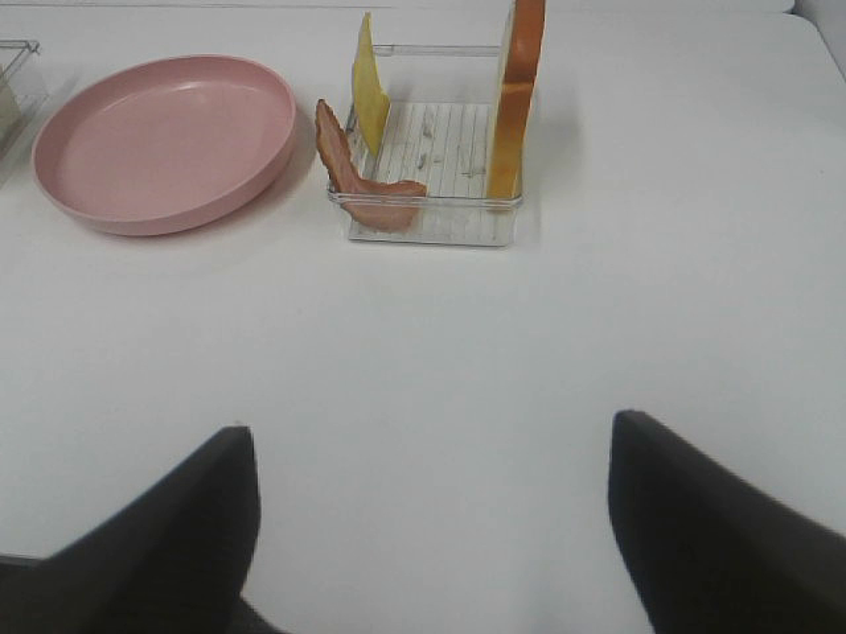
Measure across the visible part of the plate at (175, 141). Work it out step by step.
Physical size ≈ 20.0 cm
Opposite edges: (37, 181), (295, 111)
Size in pixels = √((295 - 37)² + (181 - 111)²) = 267 px
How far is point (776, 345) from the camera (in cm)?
40.8
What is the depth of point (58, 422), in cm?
39.7
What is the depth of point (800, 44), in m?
0.614
